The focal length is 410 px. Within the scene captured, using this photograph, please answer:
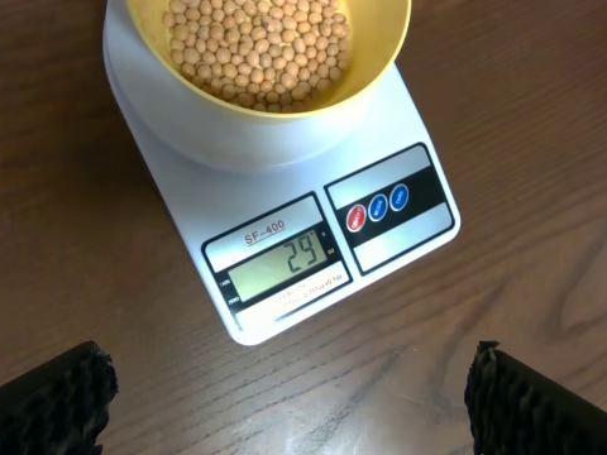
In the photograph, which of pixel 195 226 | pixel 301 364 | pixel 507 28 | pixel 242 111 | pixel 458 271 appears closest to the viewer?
pixel 242 111

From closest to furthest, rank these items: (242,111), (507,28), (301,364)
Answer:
(242,111)
(301,364)
(507,28)

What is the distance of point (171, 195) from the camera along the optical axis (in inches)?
8.24

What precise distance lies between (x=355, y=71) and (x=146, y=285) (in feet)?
0.517

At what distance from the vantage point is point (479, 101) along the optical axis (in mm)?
280

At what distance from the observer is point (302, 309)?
0.226 m

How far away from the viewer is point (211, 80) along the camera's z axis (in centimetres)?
19.5

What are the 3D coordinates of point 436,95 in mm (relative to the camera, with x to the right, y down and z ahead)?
(88, -88, 273)

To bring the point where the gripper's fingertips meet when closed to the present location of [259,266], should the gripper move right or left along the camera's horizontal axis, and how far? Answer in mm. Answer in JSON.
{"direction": "left", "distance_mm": 21}

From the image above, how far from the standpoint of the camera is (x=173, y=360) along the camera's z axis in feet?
0.737

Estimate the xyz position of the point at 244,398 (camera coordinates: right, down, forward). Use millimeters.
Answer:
(-33, 97, 231)

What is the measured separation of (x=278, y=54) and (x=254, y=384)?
0.178 metres

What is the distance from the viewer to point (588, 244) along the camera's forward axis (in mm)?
288

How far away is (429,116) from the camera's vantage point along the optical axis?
27.0 cm

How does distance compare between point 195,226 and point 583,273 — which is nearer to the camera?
point 195,226

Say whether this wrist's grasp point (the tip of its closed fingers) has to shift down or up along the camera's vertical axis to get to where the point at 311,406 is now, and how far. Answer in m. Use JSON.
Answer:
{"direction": "down", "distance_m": 0.070}

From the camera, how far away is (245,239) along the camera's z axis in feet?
0.712

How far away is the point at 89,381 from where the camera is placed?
0.094 metres

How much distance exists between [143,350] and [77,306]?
0.138 ft

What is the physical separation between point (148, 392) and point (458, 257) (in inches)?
7.96

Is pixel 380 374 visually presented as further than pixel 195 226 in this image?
Yes

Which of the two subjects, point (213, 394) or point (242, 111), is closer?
point (242, 111)

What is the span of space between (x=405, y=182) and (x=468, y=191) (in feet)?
0.192

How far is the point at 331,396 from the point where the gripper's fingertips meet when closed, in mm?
161

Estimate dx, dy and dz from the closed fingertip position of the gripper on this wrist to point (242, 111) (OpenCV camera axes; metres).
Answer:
(-0.021, -0.079, 0.064)

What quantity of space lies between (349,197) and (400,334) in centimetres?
9.1

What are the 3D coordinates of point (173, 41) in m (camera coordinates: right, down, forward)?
(-0.061, -0.088, 0.192)
